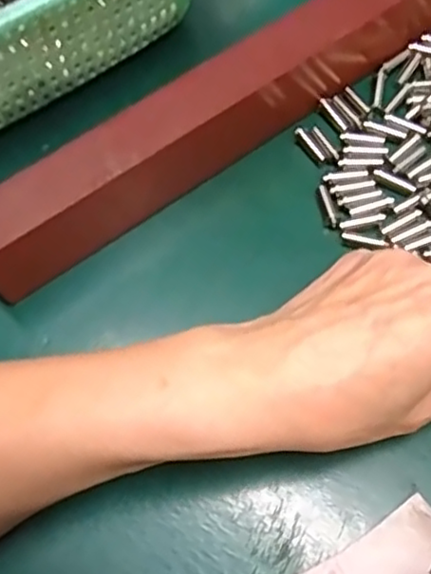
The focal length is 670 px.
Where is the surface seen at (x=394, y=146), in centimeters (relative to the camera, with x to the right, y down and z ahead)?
(8.5, -6.6, 31.6)

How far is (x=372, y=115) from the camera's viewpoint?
325 mm

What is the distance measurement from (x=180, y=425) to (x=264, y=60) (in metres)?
0.169

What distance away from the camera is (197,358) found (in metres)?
0.230

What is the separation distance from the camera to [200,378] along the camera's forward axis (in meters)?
0.225

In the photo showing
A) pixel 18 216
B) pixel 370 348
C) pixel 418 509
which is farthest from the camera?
pixel 18 216

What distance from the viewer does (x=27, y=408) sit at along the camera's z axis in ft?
0.742

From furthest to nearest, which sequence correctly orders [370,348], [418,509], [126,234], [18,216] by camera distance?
1. [126,234]
2. [18,216]
3. [418,509]
4. [370,348]

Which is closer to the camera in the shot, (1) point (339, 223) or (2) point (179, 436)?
(2) point (179, 436)

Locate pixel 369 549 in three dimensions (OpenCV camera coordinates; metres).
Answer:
(0.058, 0.099, 0.237)

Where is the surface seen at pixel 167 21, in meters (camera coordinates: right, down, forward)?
(-0.022, -0.128, 0.345)

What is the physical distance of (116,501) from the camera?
0.848 feet

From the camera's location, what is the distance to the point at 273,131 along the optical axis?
330 mm

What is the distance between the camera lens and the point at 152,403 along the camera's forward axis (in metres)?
0.221

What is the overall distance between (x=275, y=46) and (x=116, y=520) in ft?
0.693

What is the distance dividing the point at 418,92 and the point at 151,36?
0.435ft

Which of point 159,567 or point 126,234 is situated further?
point 126,234

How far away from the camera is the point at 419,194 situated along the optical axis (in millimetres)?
301

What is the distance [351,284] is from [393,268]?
0.052 feet

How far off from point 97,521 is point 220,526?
0.156 feet

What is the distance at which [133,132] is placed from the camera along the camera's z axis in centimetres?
28.8

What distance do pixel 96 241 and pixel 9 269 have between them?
41 mm
